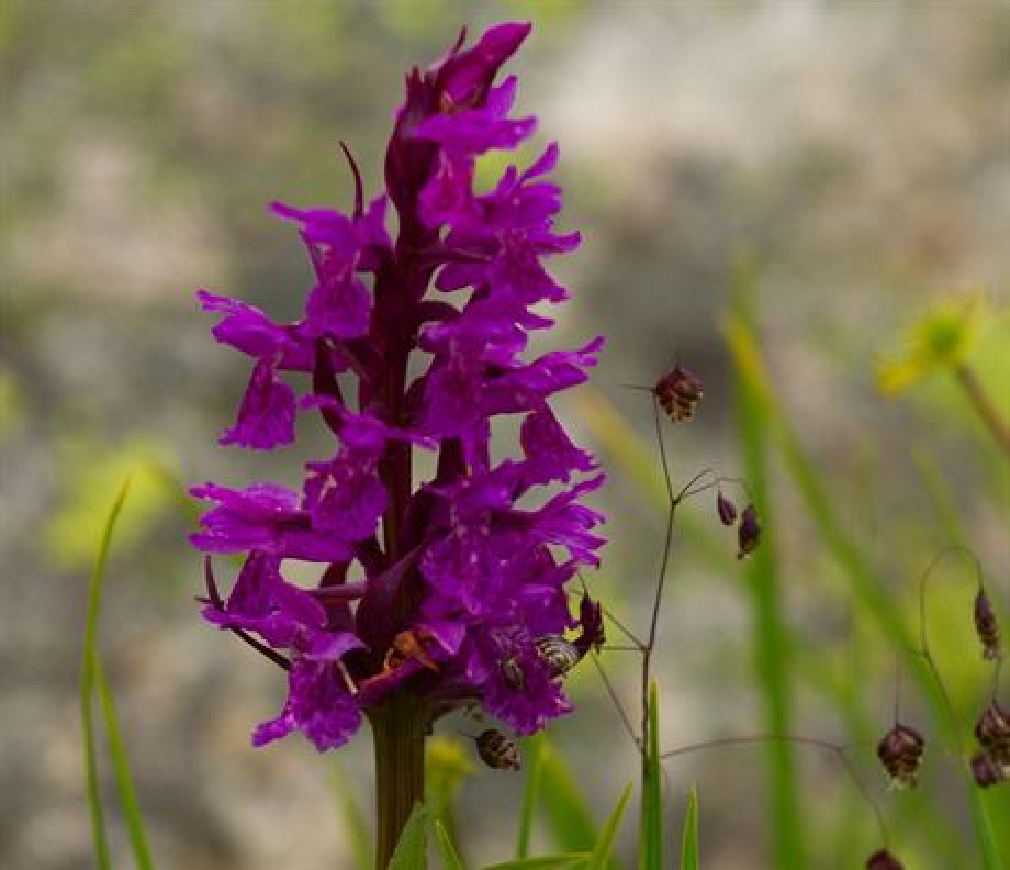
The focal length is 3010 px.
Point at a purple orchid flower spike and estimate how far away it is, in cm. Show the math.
Position in the image: (416, 394)
Edges: (383, 835), (455, 45)
Size in the image = √((455 − 383)² + (835 − 45)²) = 793 px
True size ≈ 6.9 cm
Distance = focal length × true size / size in the image = 3010 × 6.9 / 793 = 26.2 cm
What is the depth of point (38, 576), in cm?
52.4
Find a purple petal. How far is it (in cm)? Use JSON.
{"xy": [315, 708], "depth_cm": 26.1}
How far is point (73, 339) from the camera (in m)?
0.549
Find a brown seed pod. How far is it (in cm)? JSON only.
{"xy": [986, 627], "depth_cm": 28.5}
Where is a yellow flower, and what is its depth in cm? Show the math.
Position in the image: (934, 341)
Edges: (881, 389), (984, 297)
Size in the image = √((984 − 881)² + (389 − 297)²) = 138 px
True size ≈ 1.9 cm
Distance = focal length × true size / size in the image = 3010 × 1.9 / 138 = 41.4 cm
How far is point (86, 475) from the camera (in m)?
0.526
